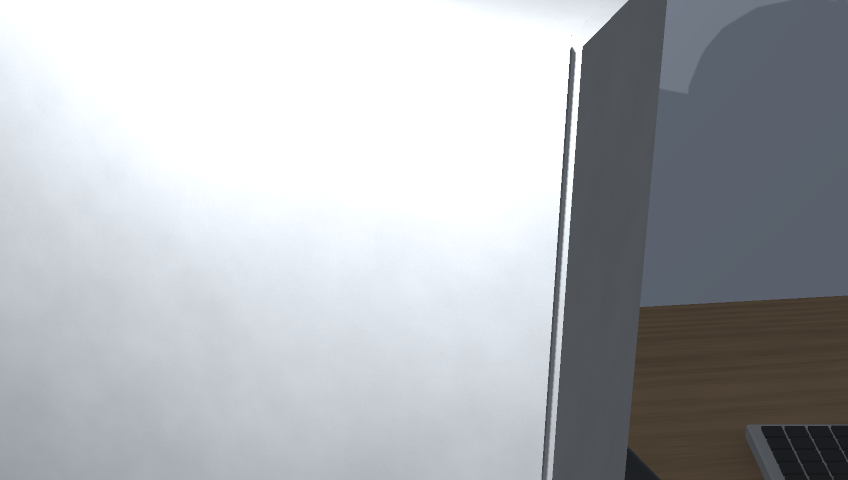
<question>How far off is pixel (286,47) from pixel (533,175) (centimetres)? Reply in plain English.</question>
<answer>Roughly 12.8cm in a straight line.</answer>
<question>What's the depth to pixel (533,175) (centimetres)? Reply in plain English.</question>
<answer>Its depth is about 78.9cm.</answer>
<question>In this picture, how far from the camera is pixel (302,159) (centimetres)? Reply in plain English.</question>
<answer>About 82.7cm from the camera.</answer>
